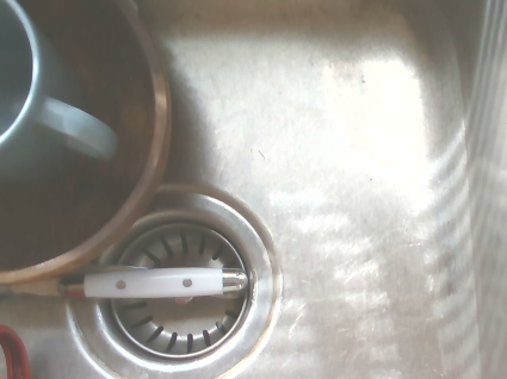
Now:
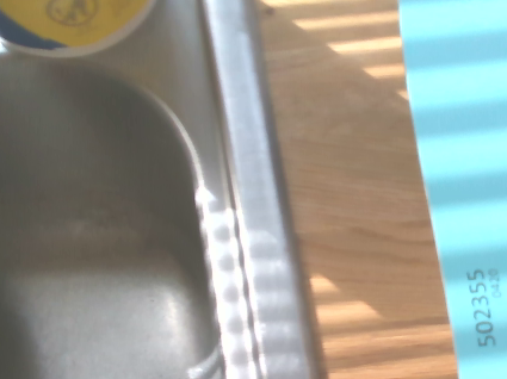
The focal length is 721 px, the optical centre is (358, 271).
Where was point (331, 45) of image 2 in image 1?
out of view
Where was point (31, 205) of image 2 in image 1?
out of view
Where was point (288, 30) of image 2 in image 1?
out of view
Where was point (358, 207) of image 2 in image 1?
out of view
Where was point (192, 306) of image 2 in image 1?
[415, 94]
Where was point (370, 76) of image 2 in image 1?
out of view
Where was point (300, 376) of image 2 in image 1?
out of view
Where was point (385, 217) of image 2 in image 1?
out of view
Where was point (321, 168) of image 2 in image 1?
out of view
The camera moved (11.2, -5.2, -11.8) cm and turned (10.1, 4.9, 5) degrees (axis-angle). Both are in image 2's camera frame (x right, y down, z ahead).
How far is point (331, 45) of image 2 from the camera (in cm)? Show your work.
Same point in image 1: out of view, so can't triangulate
Estimated depth ~ 37.4 cm
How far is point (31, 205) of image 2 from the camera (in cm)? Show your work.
Same point in image 1: out of view, so can't triangulate
Estimated depth ~ 51.4 cm
